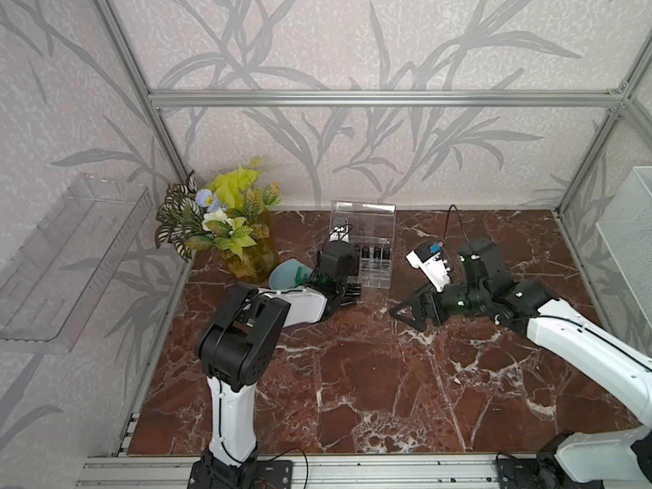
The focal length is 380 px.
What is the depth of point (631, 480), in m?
0.521
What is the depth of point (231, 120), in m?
1.032
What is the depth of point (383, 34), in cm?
87.3
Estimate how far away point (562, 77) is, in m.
0.950
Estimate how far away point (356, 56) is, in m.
0.904
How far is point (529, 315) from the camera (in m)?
0.545
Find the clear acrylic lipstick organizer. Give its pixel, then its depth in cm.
(373, 232), 117.2 cm
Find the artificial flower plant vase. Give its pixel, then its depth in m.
(228, 214), 0.905 m
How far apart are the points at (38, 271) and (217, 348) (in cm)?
40.1
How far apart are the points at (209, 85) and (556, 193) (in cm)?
107.0
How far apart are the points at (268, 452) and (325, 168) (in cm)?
75.7
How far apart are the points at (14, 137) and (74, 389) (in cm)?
47.6
